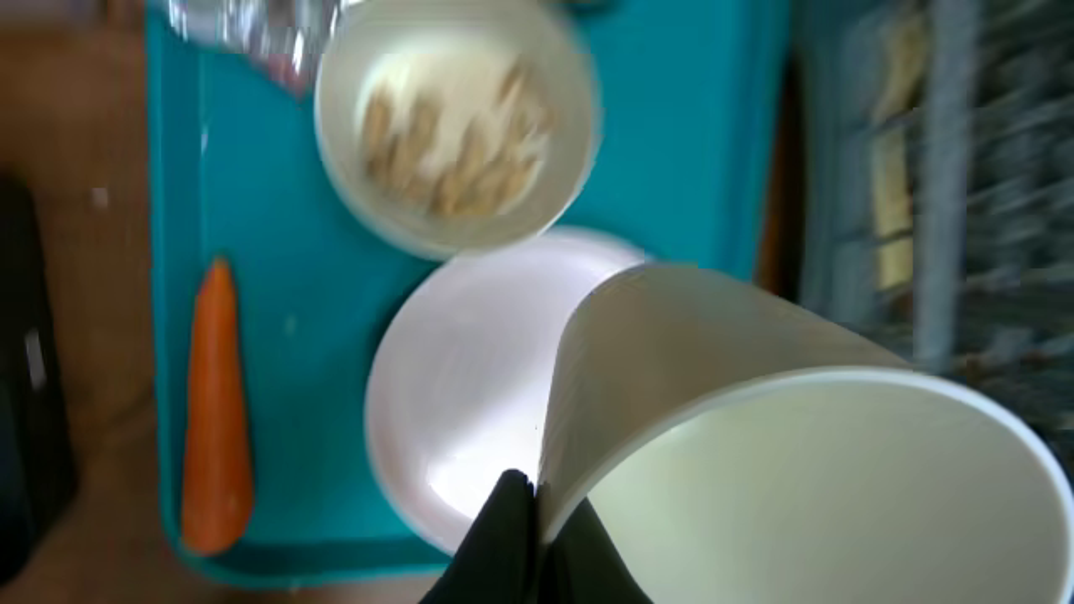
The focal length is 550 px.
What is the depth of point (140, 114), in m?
0.242
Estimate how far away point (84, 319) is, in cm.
25.2
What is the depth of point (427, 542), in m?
0.306
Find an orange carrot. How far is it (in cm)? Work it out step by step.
Pixel: (218, 475)
Opposite edges: (217, 259), (217, 552)
Size in the image = 552 − 259 = 293 px
Actual size ≈ 14.0 cm
Distance from the camera = focal length × actual size ÷ size in the image = 550 × 14.0 ÷ 293 = 26.3 cm
